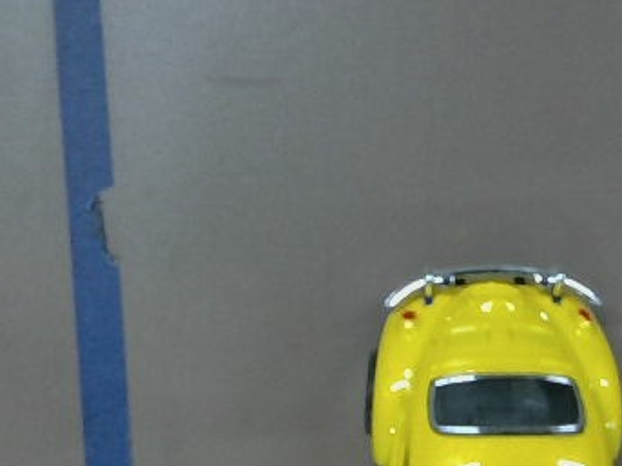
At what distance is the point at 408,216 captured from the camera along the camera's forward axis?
0.570ft

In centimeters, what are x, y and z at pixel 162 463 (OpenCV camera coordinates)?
(-3.1, 4.8, 17.8)

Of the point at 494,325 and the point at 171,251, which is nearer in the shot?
the point at 494,325

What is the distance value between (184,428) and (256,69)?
0.077m

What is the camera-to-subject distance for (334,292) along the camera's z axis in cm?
17.5

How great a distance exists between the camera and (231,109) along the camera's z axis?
179 mm

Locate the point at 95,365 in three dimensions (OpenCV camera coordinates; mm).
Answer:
(-45, 28, 180)

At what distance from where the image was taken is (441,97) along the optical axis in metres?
0.174

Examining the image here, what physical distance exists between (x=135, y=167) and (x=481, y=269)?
0.076 m

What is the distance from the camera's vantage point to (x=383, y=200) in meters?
0.174

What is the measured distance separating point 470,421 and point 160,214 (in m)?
0.080

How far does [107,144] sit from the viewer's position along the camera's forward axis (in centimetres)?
18.2

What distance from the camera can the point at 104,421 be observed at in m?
0.180

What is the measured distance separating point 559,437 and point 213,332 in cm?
7.6

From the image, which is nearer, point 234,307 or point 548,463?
point 548,463

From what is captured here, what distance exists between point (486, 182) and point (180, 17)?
0.073 m

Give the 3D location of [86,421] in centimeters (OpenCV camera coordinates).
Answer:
(-4.7, 4.0, 18.0)

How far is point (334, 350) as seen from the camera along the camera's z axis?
174 millimetres

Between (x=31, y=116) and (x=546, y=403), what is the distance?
12.1cm

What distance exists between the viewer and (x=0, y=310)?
18.3 cm
